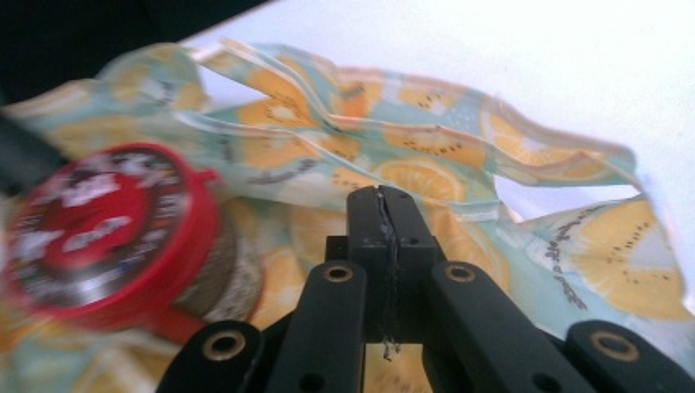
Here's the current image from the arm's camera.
How far does the camera sit from the bag near 426,164? Reply in plain English. It's about 6.5 in away.
does the spot at 489,305 sit closer to the lens than the spot at 236,131 does
(Y/N) Y
I want to know how far the spot at 105,292 is from the camera. Reply in plain English. Looks like 3.9 in.
Need depth of the spot at 477,328 from the camera. Reply in plain English. Its depth is about 2.2 in.
how far past the spot at 508,158 is the spot at 241,203, depth-wise
Reply in plain English. That's about 1.9 in.
Find the depth of the spot at 459,180. Reply in plain English. The spot at 459,180 sits about 6.1 in away.
Please give distance of the bag near 426,164 from the spot at 477,328. Reply in plain English. Approximately 4.5 in.
Measure the spot at 508,158 to the spot at 236,131, straight line. Reply in plain English. Just about 4.7 in.
